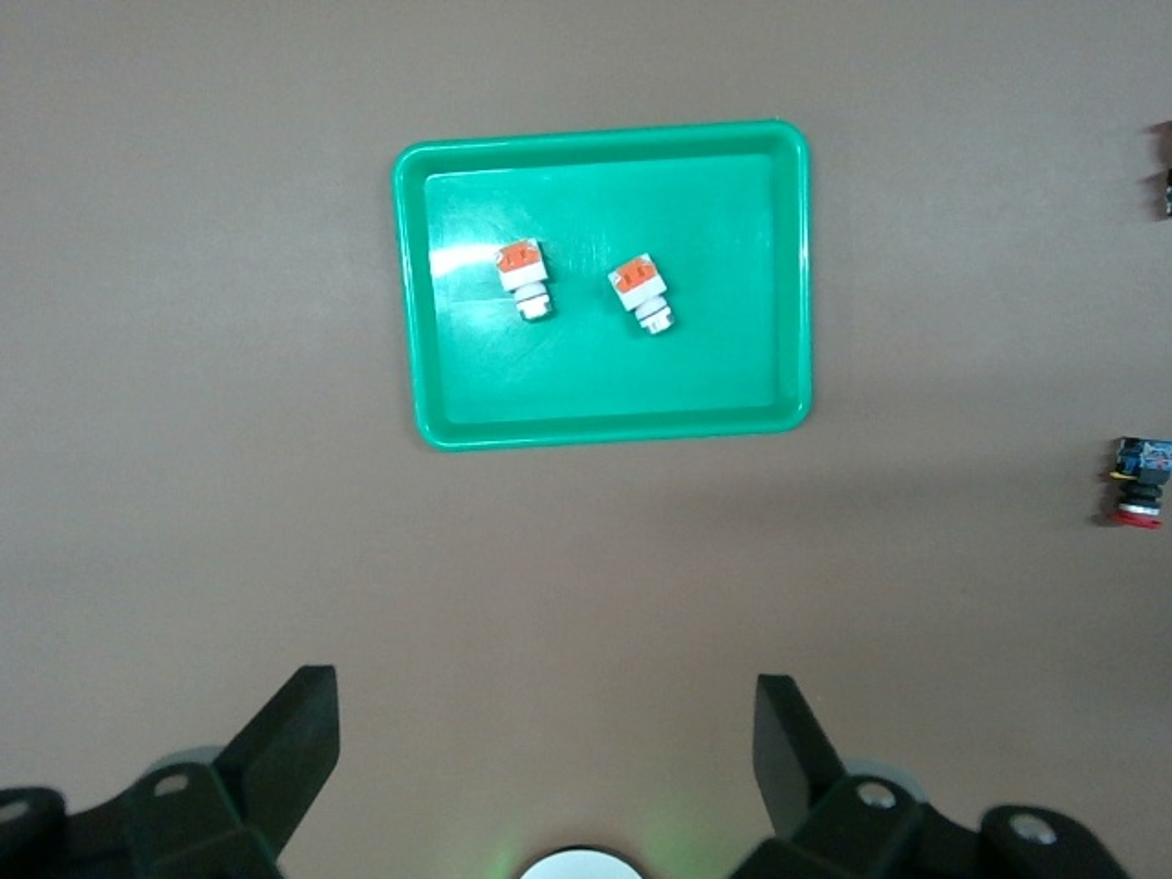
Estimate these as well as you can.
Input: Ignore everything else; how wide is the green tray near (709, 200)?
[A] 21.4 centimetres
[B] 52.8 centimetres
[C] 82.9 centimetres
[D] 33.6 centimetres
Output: [D]
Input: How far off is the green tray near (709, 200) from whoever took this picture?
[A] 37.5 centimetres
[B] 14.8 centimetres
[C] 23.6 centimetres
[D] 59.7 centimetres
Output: [D]
